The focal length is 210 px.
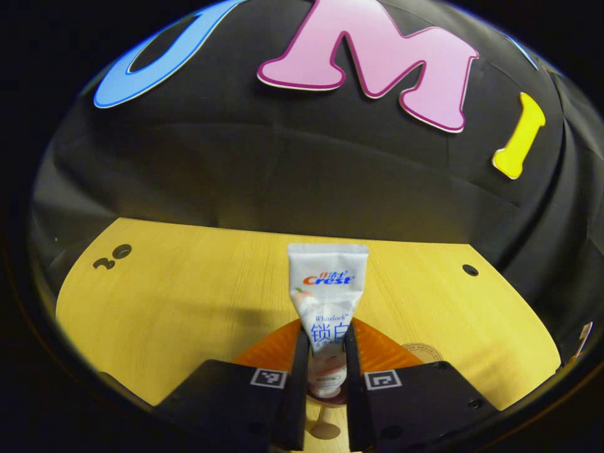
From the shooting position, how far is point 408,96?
0.22 meters

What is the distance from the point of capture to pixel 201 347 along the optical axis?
18.5 centimetres

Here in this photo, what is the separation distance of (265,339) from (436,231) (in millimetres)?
510

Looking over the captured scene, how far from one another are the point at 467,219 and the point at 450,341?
0.38 m

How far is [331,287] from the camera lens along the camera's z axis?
117 millimetres

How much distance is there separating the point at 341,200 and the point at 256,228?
0.19 meters

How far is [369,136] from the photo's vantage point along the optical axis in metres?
0.28

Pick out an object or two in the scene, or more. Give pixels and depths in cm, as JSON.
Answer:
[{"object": "toothpaste", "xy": [326, 296], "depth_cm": 11.7}]

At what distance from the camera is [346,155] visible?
30.6 centimetres

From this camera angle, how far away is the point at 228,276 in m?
0.31

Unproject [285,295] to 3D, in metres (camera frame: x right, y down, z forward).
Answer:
(-0.027, 0.119, 0.291)

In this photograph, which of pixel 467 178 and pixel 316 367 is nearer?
pixel 316 367

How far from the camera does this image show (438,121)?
0.24 meters

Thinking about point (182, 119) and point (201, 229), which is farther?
point (201, 229)

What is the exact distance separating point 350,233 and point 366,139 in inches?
9.21

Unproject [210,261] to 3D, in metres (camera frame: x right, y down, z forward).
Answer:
(-0.167, 0.069, 0.333)

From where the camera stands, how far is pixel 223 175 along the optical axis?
1.084ft

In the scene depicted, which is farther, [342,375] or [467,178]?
[467,178]
